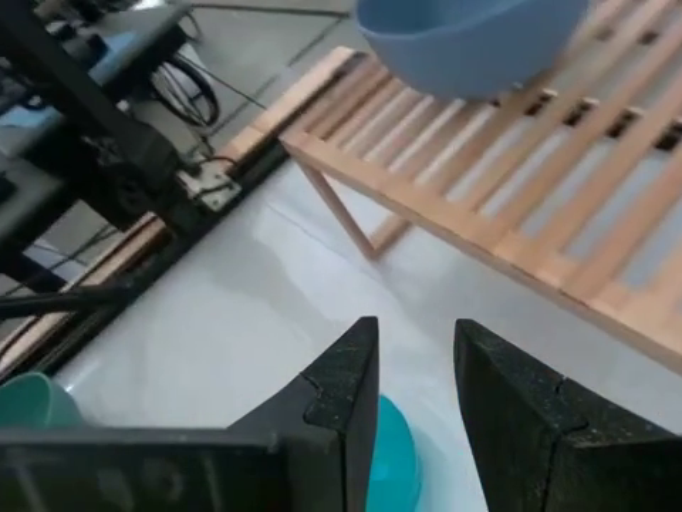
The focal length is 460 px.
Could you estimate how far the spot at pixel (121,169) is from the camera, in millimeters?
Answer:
605 mm
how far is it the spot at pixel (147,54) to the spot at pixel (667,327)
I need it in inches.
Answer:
44.4 in
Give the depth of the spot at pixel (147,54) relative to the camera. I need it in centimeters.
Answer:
103.5 cm
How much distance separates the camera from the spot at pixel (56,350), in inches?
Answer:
26.6 in
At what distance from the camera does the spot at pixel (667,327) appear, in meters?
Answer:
0.172 m
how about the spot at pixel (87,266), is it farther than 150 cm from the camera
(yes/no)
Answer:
No
